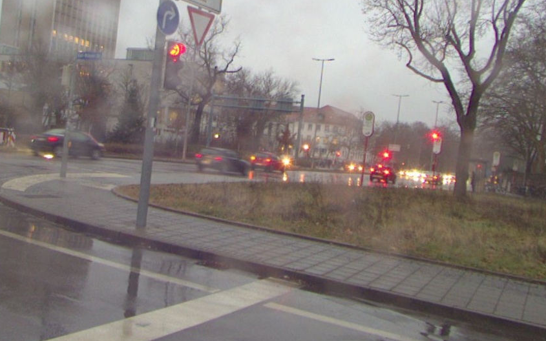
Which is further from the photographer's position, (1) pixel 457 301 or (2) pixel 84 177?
(2) pixel 84 177

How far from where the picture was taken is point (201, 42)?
1147cm

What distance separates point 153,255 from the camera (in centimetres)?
895

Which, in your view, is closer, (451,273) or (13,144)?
(451,273)

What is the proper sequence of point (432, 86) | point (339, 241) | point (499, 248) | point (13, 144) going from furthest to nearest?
point (13, 144) > point (432, 86) > point (499, 248) > point (339, 241)

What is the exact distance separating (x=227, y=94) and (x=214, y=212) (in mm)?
60723

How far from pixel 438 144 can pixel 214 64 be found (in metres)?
36.1

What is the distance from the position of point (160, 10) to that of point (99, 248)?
416 centimetres

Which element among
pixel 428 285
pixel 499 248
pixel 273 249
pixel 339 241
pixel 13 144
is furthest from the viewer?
pixel 13 144

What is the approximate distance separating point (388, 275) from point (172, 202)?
6.16 meters

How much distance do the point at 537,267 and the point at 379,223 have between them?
314cm

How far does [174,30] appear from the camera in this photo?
11013mm

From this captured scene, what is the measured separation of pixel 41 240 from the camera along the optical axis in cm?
891

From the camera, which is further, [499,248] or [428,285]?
[499,248]

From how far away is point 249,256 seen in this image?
9.51 metres

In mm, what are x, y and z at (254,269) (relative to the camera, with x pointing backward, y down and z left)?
(-9111, 1346, 279)

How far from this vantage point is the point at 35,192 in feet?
45.8

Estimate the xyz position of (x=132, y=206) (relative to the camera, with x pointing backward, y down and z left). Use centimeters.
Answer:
(-1335, 74, 301)

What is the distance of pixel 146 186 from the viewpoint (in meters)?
17.0

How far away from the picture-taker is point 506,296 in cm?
924

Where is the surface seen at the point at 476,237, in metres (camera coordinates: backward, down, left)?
(-13.19, 1.24, -3.84)

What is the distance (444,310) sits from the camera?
8.20m

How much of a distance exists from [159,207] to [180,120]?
54.5 meters
